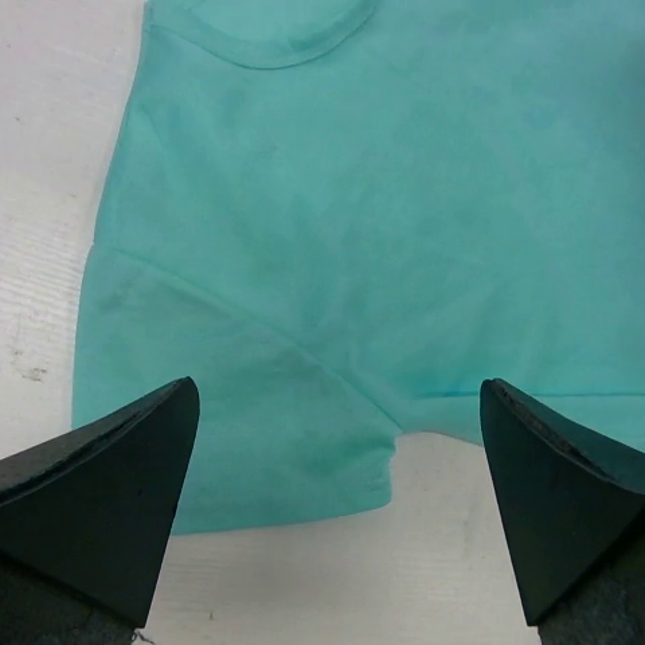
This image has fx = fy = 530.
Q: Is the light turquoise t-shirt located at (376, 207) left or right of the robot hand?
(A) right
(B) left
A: A
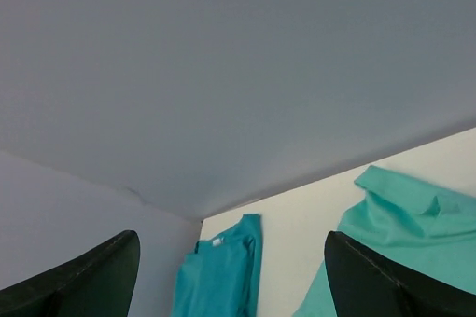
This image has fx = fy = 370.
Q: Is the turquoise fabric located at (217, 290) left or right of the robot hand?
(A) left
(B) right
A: A
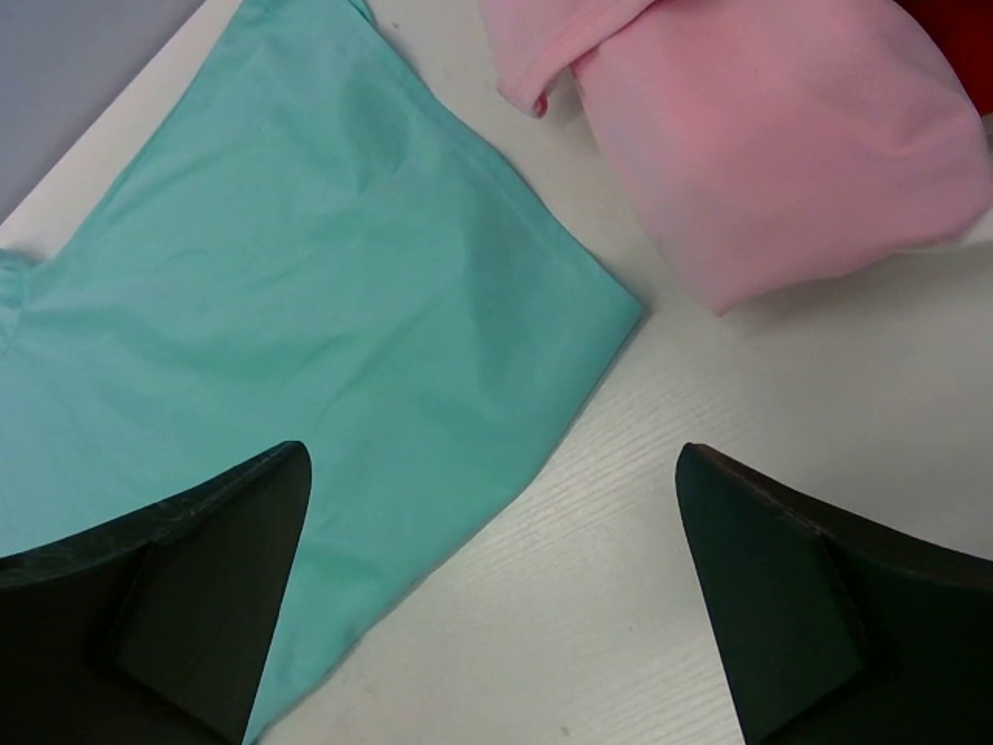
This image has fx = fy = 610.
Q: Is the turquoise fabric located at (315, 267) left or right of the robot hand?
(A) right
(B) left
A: B
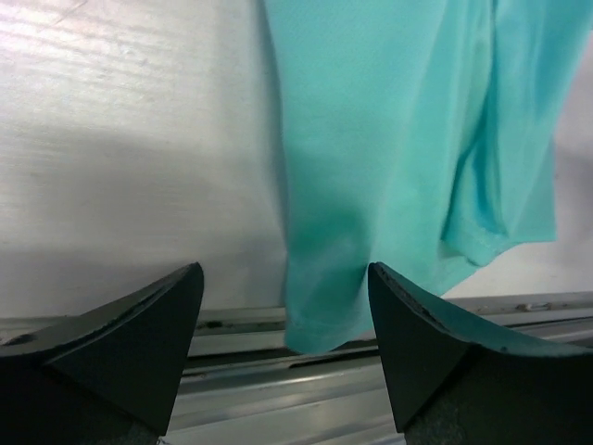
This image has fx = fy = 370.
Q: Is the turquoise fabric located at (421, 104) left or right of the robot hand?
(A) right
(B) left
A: A
